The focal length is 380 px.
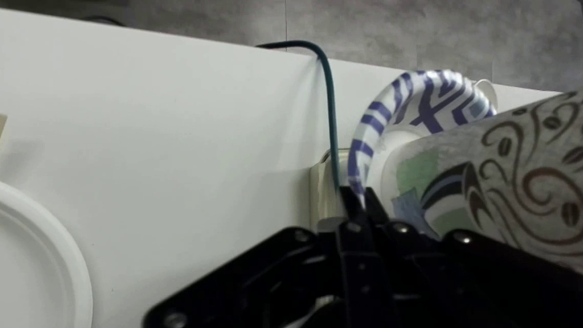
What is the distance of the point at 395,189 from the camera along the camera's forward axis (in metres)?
0.201

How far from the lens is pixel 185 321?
8.3 centimetres

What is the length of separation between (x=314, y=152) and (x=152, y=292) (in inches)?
9.21

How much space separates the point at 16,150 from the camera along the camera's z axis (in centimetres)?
27.5

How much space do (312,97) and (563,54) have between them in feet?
13.487

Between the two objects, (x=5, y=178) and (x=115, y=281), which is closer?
(x=5, y=178)

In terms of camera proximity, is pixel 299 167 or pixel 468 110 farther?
pixel 299 167

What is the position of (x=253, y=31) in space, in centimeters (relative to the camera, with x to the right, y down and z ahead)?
(-14.3, -49.8, 142.6)

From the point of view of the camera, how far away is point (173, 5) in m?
1.226

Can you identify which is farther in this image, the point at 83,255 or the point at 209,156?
the point at 209,156

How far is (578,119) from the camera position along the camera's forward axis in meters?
0.124

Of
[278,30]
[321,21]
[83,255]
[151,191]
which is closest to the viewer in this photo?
[83,255]

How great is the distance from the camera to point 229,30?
1361 mm

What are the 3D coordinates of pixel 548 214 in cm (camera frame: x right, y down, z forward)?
(8.8, 1.7, 12.9)

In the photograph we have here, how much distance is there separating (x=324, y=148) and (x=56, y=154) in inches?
11.16

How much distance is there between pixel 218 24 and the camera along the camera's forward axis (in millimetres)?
1333

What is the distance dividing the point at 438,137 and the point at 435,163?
0.043ft

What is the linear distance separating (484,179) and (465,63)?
2603mm

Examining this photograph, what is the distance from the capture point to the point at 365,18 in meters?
1.817

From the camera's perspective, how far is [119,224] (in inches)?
12.62

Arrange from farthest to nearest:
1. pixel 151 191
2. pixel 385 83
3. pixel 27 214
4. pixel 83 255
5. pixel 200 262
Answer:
pixel 385 83 → pixel 200 262 → pixel 151 191 → pixel 83 255 → pixel 27 214

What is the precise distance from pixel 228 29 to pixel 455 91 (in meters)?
1.281

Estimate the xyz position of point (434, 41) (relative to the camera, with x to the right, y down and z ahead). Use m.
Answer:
(0.830, -0.710, 2.212)
